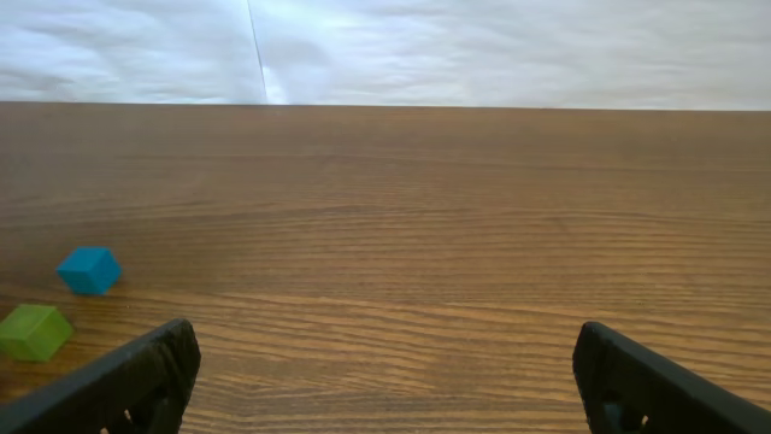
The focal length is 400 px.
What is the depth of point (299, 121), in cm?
56.6
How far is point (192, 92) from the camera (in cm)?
61.6
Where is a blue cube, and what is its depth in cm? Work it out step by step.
Position in the image: (89, 270)
Opposite edges: (74, 251), (107, 290)
Size in pixels = sqrt((107 - 74)^2 + (290 - 251)^2) = 51 px
True size: about 4.0 cm
Depth = focal length * true size / size in pixels = 400 * 4.0 / 51 = 31.4 cm
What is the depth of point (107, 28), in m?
0.565
